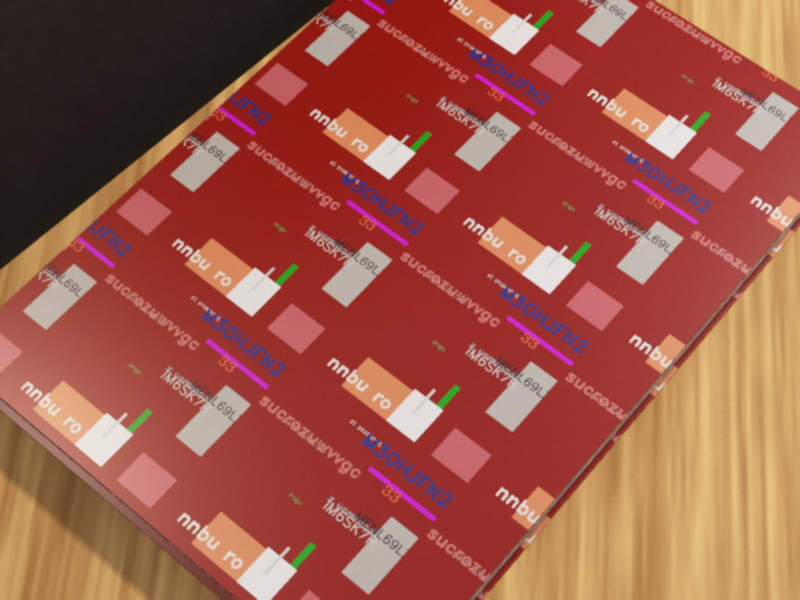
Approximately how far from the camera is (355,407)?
0.395 metres

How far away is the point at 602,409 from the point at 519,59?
0.106 meters

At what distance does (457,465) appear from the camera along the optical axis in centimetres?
38.8

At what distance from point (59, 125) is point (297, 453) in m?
0.103

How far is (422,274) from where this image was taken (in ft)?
1.355

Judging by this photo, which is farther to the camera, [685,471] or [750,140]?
[750,140]

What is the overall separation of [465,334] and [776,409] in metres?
0.081

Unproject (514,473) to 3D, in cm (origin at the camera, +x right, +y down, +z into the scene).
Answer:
(2.7, 4.1, 38.7)

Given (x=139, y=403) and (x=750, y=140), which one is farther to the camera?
(x=750, y=140)

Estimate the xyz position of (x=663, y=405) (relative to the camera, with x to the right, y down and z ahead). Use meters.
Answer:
(0.066, 0.027, 0.411)

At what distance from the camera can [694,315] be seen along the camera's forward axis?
1.336 ft

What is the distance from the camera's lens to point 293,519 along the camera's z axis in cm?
38.2

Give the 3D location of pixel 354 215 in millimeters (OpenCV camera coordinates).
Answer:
(-12, -22, 421)

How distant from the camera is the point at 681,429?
40.8cm

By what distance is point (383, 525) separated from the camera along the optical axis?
1.249ft

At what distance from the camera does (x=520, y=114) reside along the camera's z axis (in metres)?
0.436

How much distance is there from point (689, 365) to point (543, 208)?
0.180 ft

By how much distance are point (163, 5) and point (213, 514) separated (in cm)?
12.8

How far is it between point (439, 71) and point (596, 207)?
59 millimetres

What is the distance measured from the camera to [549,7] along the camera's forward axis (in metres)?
0.454
